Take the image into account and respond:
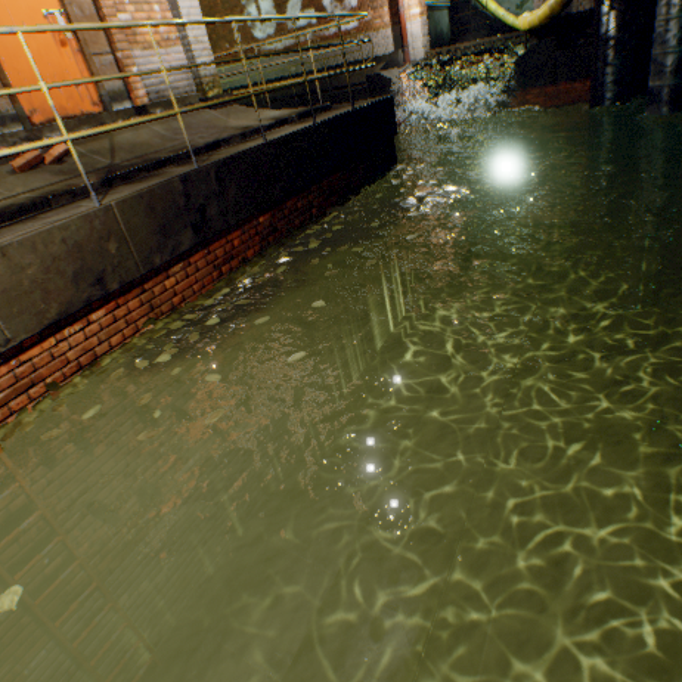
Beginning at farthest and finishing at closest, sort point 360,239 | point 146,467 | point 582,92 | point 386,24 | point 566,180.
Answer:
point 386,24 > point 566,180 > point 582,92 > point 360,239 > point 146,467

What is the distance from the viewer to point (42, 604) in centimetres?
402

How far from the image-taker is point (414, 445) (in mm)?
7775

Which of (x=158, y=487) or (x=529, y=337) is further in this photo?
(x=529, y=337)

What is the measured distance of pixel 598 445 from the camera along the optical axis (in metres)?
7.32

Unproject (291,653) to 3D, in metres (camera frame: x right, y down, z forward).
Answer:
(-0.54, 3.46, 5.31)

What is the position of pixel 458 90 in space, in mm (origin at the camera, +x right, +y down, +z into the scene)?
(3174, -6725, 12514)

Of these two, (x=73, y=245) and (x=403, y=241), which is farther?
(x=403, y=241)

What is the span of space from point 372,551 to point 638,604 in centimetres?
319

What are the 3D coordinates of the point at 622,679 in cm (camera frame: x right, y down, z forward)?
(295, 354, 488)

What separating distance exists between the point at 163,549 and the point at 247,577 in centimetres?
128

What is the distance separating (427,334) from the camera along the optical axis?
10.1m

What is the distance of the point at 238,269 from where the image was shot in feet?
18.6

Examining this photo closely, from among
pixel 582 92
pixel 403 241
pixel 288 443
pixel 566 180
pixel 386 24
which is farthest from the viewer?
pixel 386 24

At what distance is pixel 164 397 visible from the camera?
4.91 metres

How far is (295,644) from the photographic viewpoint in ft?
17.6

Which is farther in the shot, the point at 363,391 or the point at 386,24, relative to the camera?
the point at 386,24

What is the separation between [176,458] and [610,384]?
770cm

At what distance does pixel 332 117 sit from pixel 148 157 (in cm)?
285

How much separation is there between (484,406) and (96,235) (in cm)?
674

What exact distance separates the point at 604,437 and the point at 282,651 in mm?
5625

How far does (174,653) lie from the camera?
200 inches

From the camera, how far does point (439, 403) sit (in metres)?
8.57
